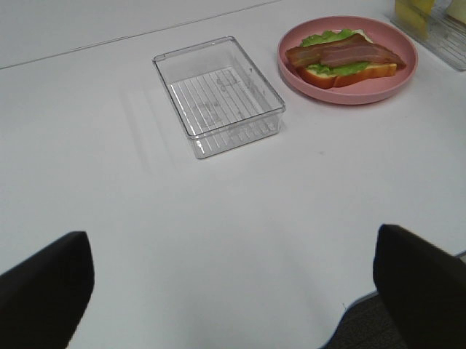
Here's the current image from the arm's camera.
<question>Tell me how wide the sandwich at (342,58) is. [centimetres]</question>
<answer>approx. 14.5 centimetres</answer>
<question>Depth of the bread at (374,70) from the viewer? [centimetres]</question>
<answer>approx. 54.2 centimetres</answer>
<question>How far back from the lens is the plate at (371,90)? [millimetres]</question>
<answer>approx. 537 millimetres</answer>
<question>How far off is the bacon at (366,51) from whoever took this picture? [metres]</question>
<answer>approx. 0.547 metres</answer>
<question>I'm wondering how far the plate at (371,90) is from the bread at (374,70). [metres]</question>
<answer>approx. 0.032 metres</answer>
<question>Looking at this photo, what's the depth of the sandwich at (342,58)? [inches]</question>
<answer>approx. 21.3 inches</answer>
